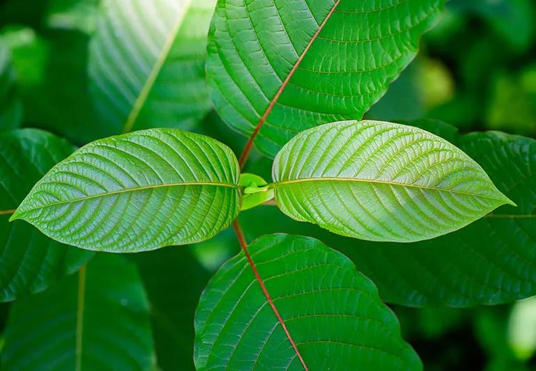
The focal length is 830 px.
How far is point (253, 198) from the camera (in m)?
0.362
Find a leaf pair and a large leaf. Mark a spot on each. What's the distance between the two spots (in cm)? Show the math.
Leaf pair: pixel (303, 187), depth: about 34.5 cm
Large leaf: pixel (381, 182), depth: about 33.4 cm
Difference in the image plane: about 3.1 cm
Depth difference = 34.5 - 33.4 = 1.1 cm
Straight-line distance = sqrt(difference in the image plane^2 + depth difference^2) = sqrt(3.1^2 + 1.1^2) = 3.3 cm
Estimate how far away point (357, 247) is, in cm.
41.0
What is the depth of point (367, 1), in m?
0.349
